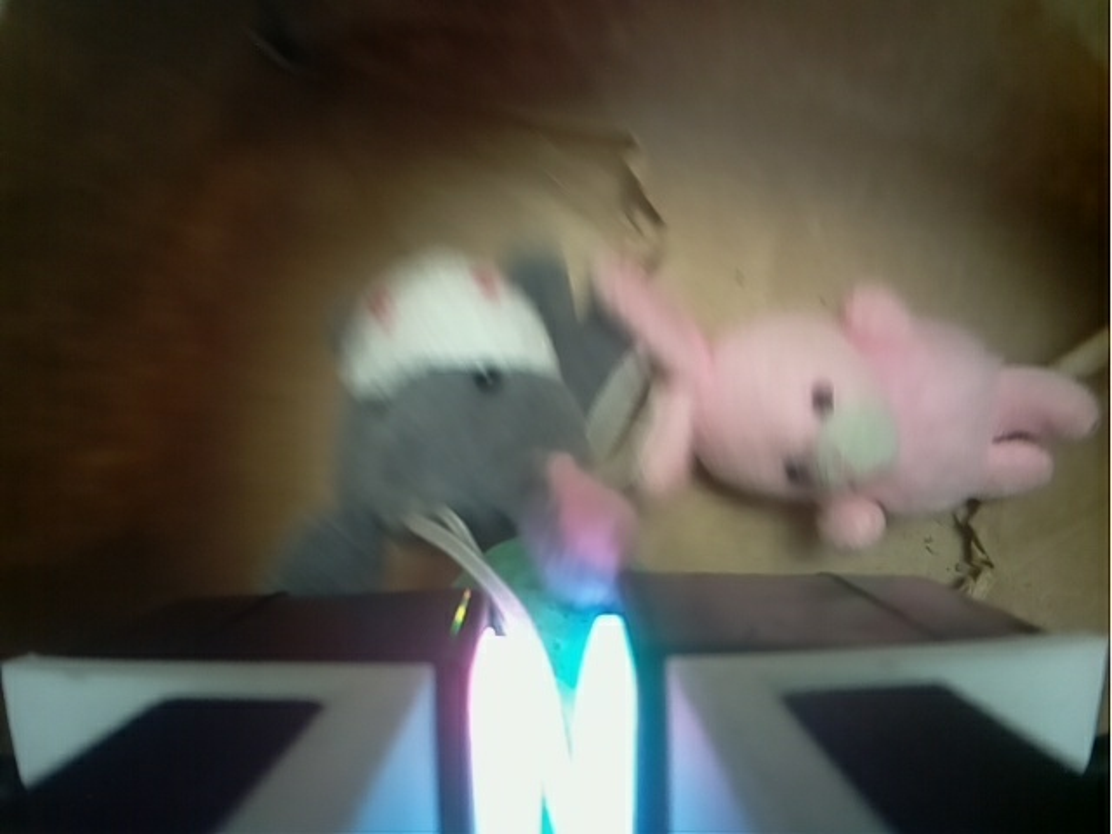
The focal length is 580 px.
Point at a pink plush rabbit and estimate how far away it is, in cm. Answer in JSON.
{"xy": [866, 416], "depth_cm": 10.3}
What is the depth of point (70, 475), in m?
0.113
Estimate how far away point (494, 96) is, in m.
0.136
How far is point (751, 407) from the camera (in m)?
0.109
